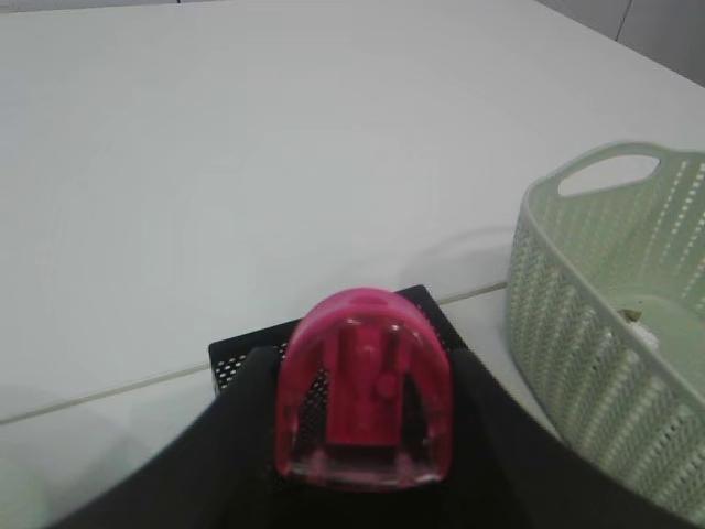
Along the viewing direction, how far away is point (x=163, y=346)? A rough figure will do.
28 cm

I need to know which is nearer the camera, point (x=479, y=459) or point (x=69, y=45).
point (x=479, y=459)

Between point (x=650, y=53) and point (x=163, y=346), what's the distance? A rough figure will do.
125 cm

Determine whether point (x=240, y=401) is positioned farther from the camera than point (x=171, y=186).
nope

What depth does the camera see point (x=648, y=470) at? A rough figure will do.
20 cm

